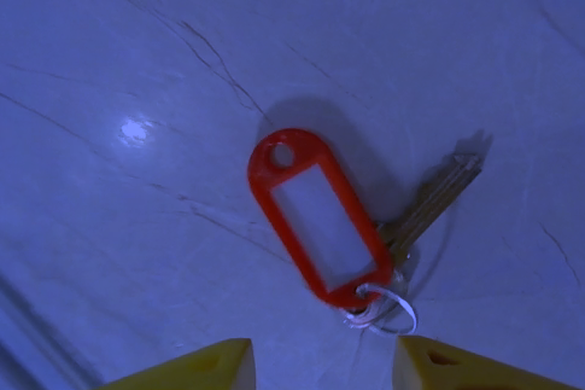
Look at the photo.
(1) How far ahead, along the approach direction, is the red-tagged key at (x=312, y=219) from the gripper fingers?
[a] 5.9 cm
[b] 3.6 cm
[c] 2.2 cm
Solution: b
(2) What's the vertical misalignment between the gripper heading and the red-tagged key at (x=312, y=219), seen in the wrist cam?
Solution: Up: 1.2 cm
